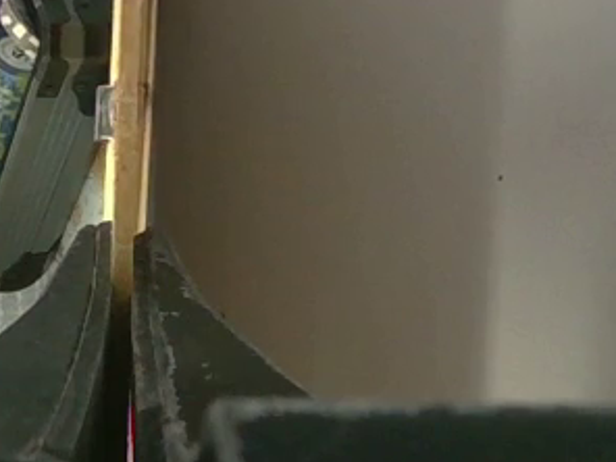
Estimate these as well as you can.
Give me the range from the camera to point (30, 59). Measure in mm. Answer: 423 mm.
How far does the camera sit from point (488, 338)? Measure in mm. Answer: 259 mm.
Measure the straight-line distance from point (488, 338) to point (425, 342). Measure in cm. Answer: 2.3 cm.
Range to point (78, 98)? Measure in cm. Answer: 42.1 cm.
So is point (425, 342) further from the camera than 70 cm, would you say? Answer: No.
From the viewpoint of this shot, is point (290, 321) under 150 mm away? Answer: No.
